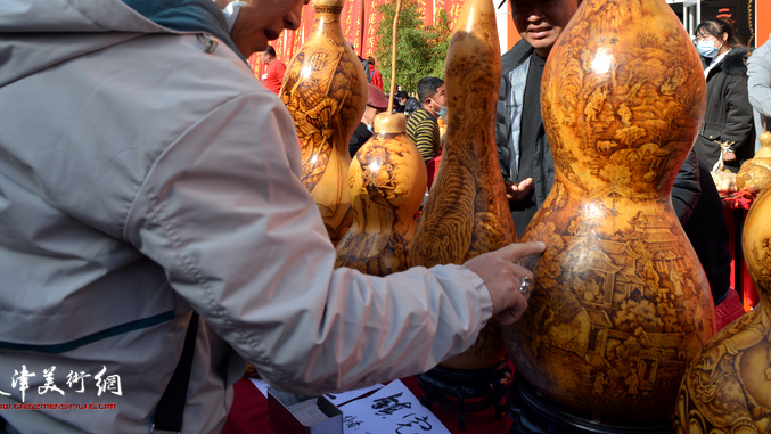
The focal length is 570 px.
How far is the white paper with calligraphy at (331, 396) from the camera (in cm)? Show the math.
Edge pixels: (247, 379), (385, 386)
Real size ≈ 37.1 cm
Apparent size = √((385 - 247)² + (386 - 379)²) = 138 px
Depth = focal length × real size / apparent size = 570 × 37.1 / 138 = 153.2 cm
